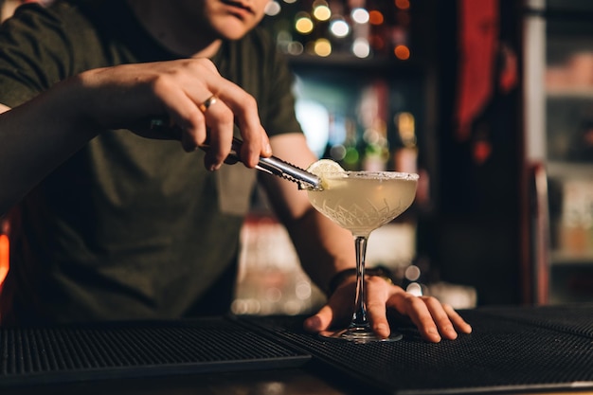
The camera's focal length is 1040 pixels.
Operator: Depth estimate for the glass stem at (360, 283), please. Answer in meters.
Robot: It's about 0.91 m away.
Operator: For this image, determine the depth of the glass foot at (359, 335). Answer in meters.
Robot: That's 0.88 m.
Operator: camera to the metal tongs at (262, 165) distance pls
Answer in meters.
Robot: I'd say 0.88 m.
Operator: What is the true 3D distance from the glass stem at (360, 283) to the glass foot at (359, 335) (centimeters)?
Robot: Roughly 5 cm in a straight line.
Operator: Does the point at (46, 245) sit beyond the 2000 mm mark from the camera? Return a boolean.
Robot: false
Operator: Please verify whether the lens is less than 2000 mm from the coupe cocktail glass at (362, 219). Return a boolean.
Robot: true
